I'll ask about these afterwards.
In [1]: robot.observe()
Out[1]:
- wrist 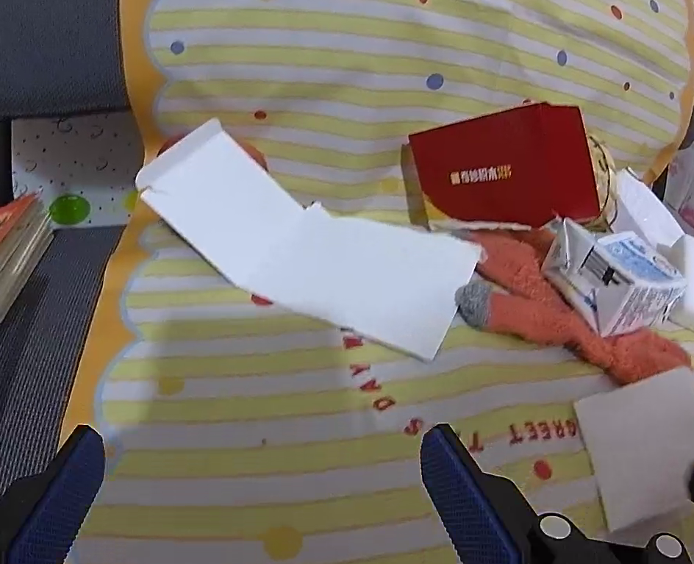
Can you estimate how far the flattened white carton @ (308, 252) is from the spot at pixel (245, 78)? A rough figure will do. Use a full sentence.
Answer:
From the spot at pixel (245, 78) to the flattened white carton @ (308, 252) it is 14 centimeters.
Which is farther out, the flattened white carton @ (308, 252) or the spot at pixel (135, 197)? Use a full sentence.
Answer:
Depth comparison of the flattened white carton @ (308, 252) and the spot at pixel (135, 197): the farther is the spot at pixel (135, 197).
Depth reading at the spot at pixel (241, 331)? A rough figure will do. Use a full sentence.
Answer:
The distance between the lens and the spot at pixel (241, 331) is 23 centimeters.
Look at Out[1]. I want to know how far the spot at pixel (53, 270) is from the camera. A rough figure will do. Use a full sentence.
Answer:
The depth of the spot at pixel (53, 270) is 25 centimeters.
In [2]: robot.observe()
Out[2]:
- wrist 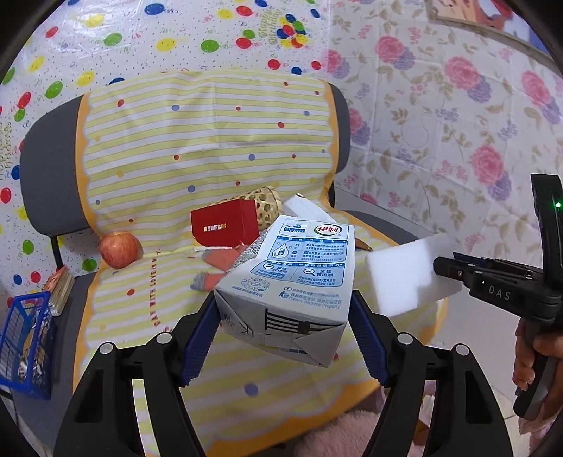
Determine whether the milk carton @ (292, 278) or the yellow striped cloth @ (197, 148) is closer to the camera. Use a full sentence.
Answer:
The nearer to the camera, of the milk carton @ (292, 278) and the yellow striped cloth @ (197, 148), is the milk carton.
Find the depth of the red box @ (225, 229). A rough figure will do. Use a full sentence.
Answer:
In camera coordinates, the red box @ (225, 229) has a depth of 35 centimeters.
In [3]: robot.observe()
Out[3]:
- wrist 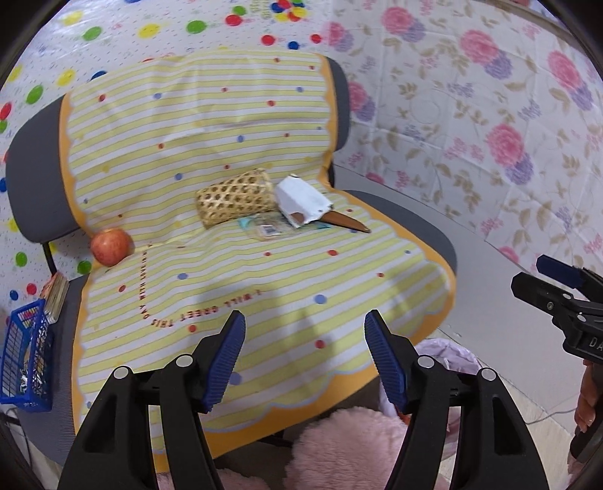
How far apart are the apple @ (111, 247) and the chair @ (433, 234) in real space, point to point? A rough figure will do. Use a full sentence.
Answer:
A straight line from the apple @ (111, 247) to the chair @ (433, 234) would be 59 centimeters long.
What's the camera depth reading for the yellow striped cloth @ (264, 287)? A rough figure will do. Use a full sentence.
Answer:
The yellow striped cloth @ (264, 287) appears at a camera distance of 28 centimeters.
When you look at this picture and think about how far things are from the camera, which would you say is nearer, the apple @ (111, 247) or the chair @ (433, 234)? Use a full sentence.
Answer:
Of the apple @ (111, 247) and the chair @ (433, 234), the shallower in depth is the apple.
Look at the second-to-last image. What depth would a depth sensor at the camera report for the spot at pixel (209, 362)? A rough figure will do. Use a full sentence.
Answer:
The camera is separated from the spot at pixel (209, 362) by 19 centimeters.
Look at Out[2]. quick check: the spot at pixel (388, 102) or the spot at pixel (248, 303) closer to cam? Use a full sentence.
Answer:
Of the spot at pixel (388, 102) and the spot at pixel (248, 303), the camera is closer to the spot at pixel (248, 303).
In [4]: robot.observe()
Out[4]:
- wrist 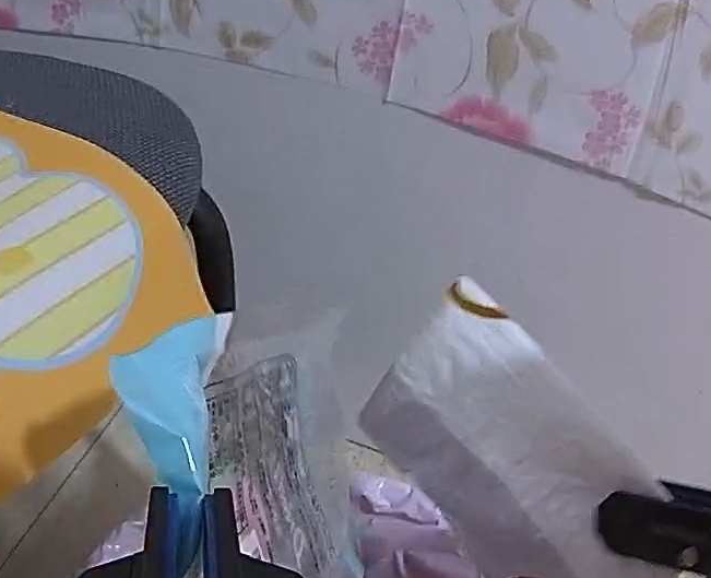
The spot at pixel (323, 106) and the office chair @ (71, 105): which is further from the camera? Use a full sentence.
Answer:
For the spot at pixel (323, 106) versus the office chair @ (71, 105), the deeper object is the spot at pixel (323, 106).
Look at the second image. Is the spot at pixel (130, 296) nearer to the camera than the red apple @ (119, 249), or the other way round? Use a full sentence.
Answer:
In the comparison between the red apple @ (119, 249) and the spot at pixel (130, 296), the closer to the camera is the spot at pixel (130, 296).
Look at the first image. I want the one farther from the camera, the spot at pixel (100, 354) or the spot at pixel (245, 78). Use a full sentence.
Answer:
Measured from the camera, the farther of the spot at pixel (100, 354) and the spot at pixel (245, 78) is the spot at pixel (245, 78).
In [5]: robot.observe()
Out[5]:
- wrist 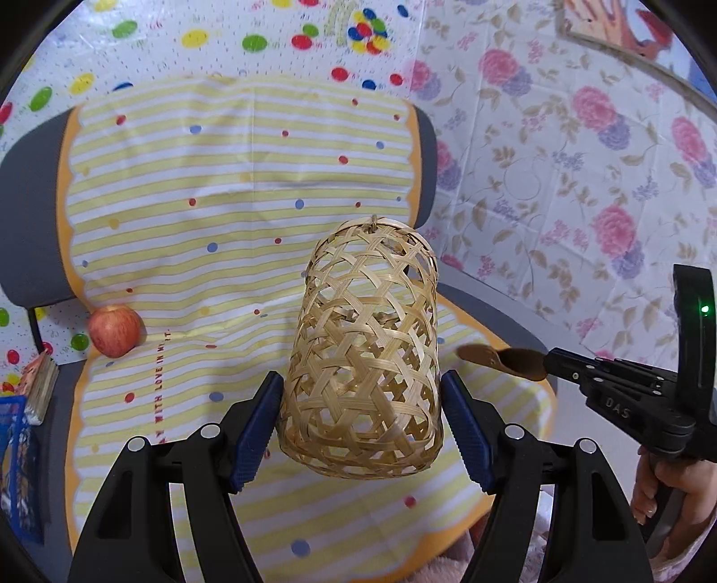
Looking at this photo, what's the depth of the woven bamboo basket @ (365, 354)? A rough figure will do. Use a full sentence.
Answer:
From the lens, the woven bamboo basket @ (365, 354) is about 10 centimeters away.
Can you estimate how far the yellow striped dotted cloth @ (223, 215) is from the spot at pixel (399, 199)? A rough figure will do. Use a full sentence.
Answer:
The spot at pixel (399, 199) and the yellow striped dotted cloth @ (223, 215) sit about 29 centimeters from each other.
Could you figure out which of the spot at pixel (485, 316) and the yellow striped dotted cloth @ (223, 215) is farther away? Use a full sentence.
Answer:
Of the two, the spot at pixel (485, 316) and the yellow striped dotted cloth @ (223, 215), the farther is the spot at pixel (485, 316).
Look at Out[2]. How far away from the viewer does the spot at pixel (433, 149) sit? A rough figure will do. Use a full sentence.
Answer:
Along the camera's viewing axis, the spot at pixel (433, 149) is 49 centimeters out.
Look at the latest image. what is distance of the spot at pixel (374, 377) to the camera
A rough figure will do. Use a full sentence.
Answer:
The spot at pixel (374, 377) appears at a camera distance of 9 centimeters.
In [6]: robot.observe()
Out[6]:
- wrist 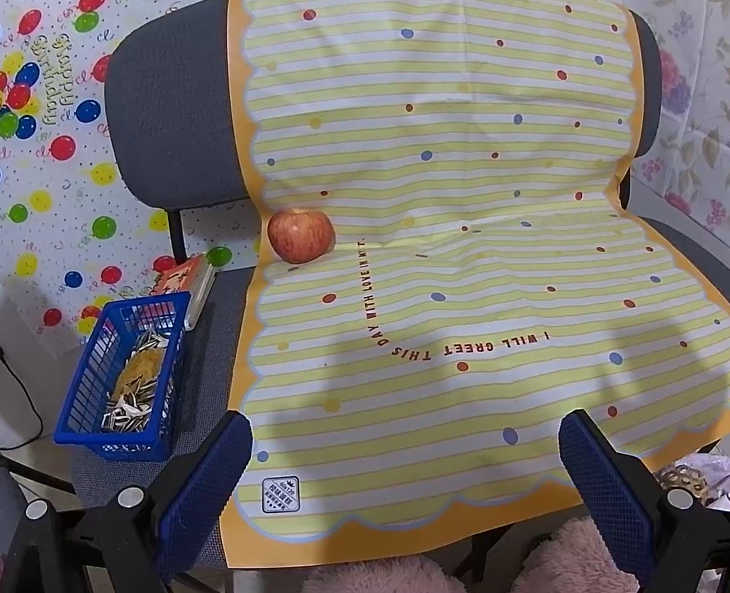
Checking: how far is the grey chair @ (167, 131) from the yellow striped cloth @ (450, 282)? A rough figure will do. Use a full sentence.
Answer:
The distance separating the grey chair @ (167, 131) and the yellow striped cloth @ (450, 282) is roughly 39 centimeters.
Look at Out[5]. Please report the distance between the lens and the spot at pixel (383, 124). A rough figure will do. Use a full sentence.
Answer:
The z-distance from the camera to the spot at pixel (383, 124) is 39 centimeters.
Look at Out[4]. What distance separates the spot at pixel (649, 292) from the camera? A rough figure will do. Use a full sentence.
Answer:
Along the camera's viewing axis, the spot at pixel (649, 292) is 58 centimeters out.
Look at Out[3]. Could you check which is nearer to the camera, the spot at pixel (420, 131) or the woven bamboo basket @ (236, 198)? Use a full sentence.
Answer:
For the spot at pixel (420, 131) versus the woven bamboo basket @ (236, 198), closer to the camera is the woven bamboo basket @ (236, 198).
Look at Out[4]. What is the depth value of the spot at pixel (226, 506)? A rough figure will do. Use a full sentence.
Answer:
The spot at pixel (226, 506) lies at roughly 11 centimeters from the camera.
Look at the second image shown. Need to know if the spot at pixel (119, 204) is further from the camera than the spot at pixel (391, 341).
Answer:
Yes.
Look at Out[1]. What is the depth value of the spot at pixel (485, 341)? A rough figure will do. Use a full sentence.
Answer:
The camera sees the spot at pixel (485, 341) at a depth of 23 centimeters.
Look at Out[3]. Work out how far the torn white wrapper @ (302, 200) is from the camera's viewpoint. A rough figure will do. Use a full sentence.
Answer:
From where the picture was taken, the torn white wrapper @ (302, 200) is about 42 centimeters away.
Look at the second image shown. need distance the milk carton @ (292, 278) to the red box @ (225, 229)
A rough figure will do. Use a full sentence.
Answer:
distance from the milk carton @ (292, 278) to the red box @ (225, 229) is roughly 26 centimeters
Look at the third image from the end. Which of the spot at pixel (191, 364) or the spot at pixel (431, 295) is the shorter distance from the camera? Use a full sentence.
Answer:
Weighing the spot at pixel (191, 364) against the spot at pixel (431, 295) for camera distance, the nearer is the spot at pixel (191, 364).
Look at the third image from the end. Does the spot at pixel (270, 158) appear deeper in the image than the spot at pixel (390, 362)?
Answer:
No.
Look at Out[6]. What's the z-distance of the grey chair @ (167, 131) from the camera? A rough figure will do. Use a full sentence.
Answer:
Relative to the camera, the grey chair @ (167, 131) sits at a depth of 41 centimeters.
